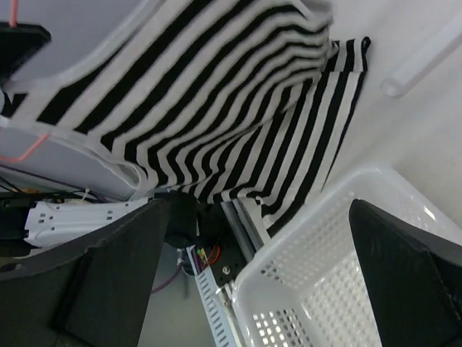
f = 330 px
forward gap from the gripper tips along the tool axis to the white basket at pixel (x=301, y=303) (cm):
6.8
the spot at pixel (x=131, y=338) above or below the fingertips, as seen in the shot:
below
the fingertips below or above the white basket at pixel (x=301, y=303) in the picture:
above
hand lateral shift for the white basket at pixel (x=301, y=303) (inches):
right: 2.4
